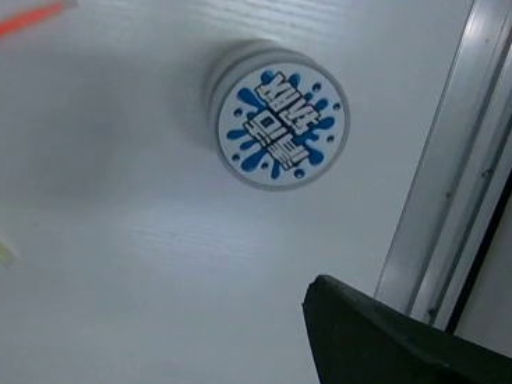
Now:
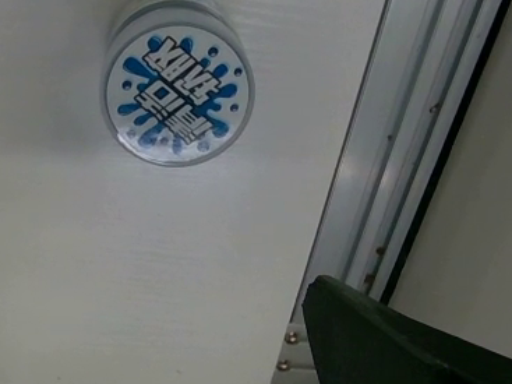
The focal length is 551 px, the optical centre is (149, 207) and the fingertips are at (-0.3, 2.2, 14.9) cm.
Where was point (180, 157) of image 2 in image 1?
[277, 181]
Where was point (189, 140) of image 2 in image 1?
[287, 166]
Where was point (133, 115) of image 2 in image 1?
[239, 141]
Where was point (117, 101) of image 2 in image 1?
[228, 126]
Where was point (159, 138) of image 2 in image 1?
[261, 163]
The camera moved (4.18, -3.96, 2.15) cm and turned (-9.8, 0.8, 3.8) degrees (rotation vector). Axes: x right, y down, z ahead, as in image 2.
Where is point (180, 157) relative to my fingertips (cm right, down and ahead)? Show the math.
Same point in image 1: (277, 181)
Lens distortion: small
Corrected for the turn = (277, 181) rotated by (9.8, -0.8, -3.8) degrees = (267, 77)
Disparity in x = 267 - 180 = 87 px
Pixels from centre = 267 - 149 = 118 px
Depth = (focal length × move right - pixels from centre × move ahead) / disparity = (551 × 4.18 - 118 × 2.15) / 87 = (2303.18 - 253.7) / 87 = 2049.48 / 87 = 23.6 cm
Right of the camera = (x - centre x) × depth / focal length = (180 - 149) × 23.6 / 551 = 1.3 cm
Down from the camera = (y - centre y) × depth / focal length = (157 - 207) × 23.6 / 551 = -2.1 cm
From the fingertips = (right, down, depth) - fingertips = (1.3, -2.1, 23.6) - (-0.3, 2.2, 14.9) = (1.6, -4.3, 8.7) cm
Would closing now pinch that exact spot? no
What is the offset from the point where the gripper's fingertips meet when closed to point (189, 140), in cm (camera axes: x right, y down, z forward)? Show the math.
Same point in image 1: (287, 166)
Lens distortion: small
Corrected for the turn = (287, 166) rotated by (9.8, -0.8, -3.8) degrees = (276, 60)
Disparity in x = 276 - 189 = 87 px
Pixels from centre = 276 - 149 = 127 px
Depth = (focal length × move right - pixels from centre × move ahead) / disparity = (551 × 4.18 - 127 × 2.15) / 87 = (2303.18 - 273.05) / 87 = 2030.13 / 87 = 23.3 cm
Right of the camera = (x - centre x) × depth / focal length = (189 - 149) × 23.3 / 551 = 1.7 cm
Down from the camera = (y - centre y) × depth / focal length = (140 - 207) × 23.3 / 551 = -2.8 cm
From the fingertips = (right, down, depth) - fingertips = (1.7, -2.8, 23.3) - (-0.3, 2.2, 14.9) = (2.0, -5.0, 8.4) cm
Would closing now pinch that exact spot? no
